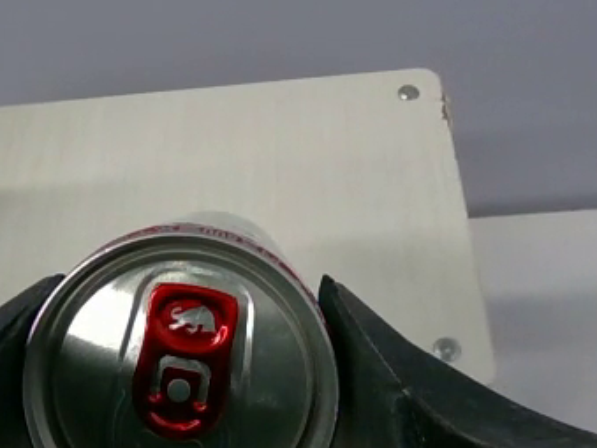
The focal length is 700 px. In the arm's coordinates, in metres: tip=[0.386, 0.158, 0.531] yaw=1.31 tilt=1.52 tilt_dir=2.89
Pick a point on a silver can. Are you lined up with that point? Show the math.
Silver can: at (180, 397)
Where the gripper would land if lowered straight down: (190, 294)
Error right in the picture ≈ 0.004 m
Error up in the picture ≈ -0.031 m
Picture right, in the arm's axes = (cos(yaw), sin(yaw)) = (cos(1.31), sin(1.31)) = (0.258, 0.966)
Picture up, in the arm's axes = (-sin(yaw), cos(yaw)) = (-0.966, 0.258)
Move = error right * picture right + error up * picture up = 0.004 * (0.258, 0.966) + (-0.031) * (-0.966, 0.258) = (0.031, -0.004) m
New position = tip + move = (0.386, 0.158) + (0.031, -0.004) = (0.417, 0.154) m
Length of the move = sqrt(0.031^2 + (-0.004)^2) = 0.031 m
Lined up (within 0.02 m)? 0.031 >= 0.02, so no
